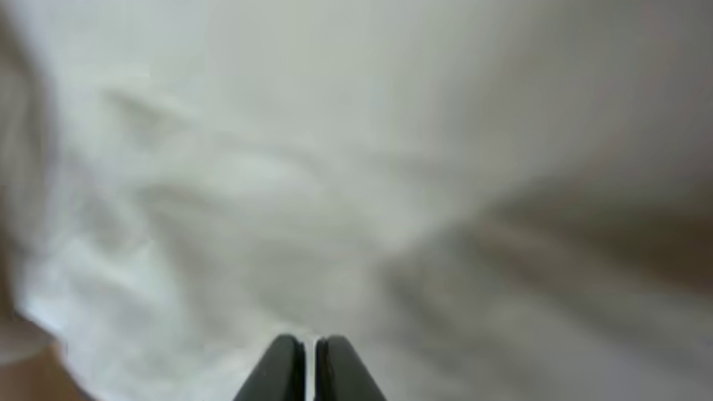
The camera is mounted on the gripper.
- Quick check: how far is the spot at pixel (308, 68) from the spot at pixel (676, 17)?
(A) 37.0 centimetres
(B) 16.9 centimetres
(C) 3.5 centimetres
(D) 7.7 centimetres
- D
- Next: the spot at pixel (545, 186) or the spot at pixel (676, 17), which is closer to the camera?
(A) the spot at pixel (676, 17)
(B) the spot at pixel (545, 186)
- A
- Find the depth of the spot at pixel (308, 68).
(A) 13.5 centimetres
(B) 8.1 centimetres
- A
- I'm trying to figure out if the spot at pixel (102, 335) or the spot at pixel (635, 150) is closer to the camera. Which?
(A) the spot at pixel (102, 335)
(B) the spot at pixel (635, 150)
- B
